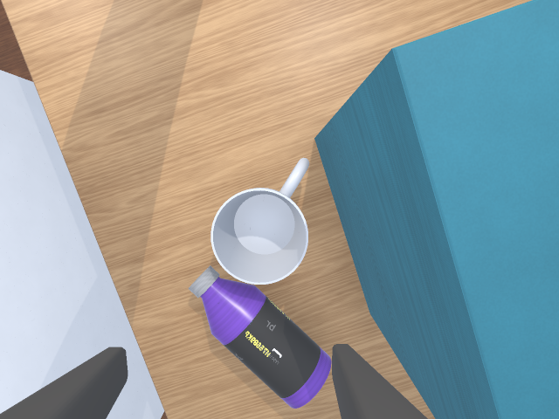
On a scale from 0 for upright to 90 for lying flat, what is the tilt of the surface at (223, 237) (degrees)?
5
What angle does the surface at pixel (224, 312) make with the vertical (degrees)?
59
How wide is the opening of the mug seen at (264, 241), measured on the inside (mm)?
78
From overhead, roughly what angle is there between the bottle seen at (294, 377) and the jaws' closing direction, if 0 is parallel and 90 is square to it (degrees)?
45
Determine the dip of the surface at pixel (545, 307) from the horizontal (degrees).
0
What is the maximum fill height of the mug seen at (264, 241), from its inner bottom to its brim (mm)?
73
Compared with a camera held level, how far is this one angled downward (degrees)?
84
